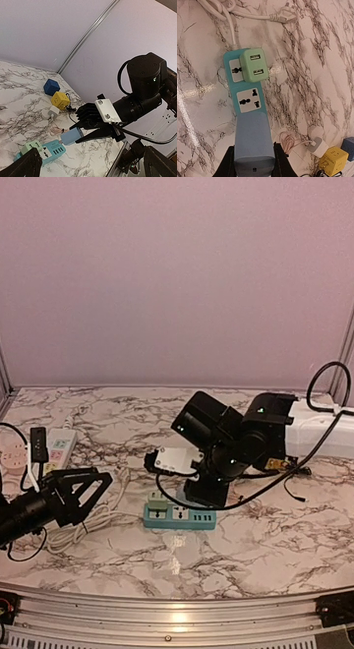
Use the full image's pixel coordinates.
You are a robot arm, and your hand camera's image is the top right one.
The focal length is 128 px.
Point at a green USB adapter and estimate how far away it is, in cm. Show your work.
Position in the image: (252, 65)
Edge pixels: (250, 49), (257, 81)
Size in pixels = √((257 - 250)² + (81 - 49)²) = 33 px
True size ≈ 4.0 cm
Distance from the camera = focal length × true size / size in pixels = 128 × 4.0 / 33 = 15.5 cm
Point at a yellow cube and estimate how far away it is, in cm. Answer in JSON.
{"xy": [333, 161], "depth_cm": 23.6}
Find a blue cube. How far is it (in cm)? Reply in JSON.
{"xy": [352, 147], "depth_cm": 26.4}
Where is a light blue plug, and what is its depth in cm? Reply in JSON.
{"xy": [254, 145], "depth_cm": 7.6}
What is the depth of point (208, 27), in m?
0.203
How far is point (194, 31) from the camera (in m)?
0.197
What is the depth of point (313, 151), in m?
0.248
